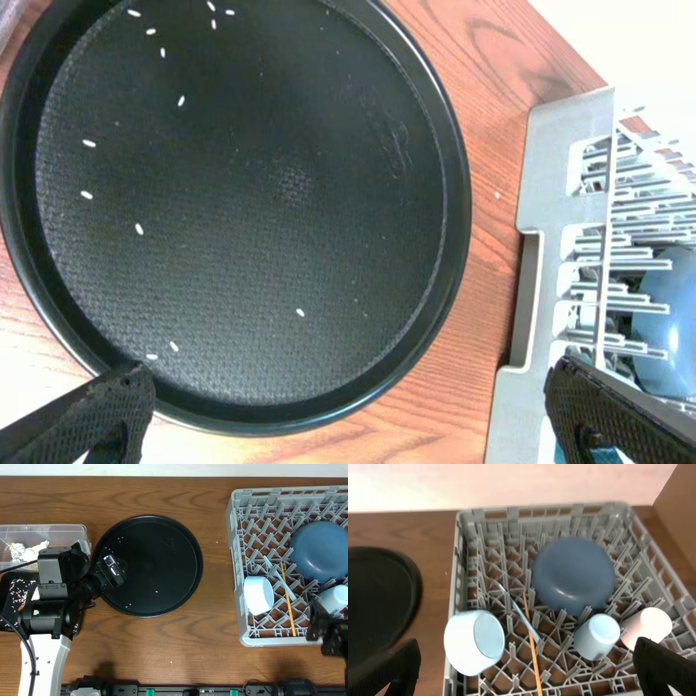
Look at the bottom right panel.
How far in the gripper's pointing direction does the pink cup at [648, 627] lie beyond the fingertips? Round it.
About 9 in

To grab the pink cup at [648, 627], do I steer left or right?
Right

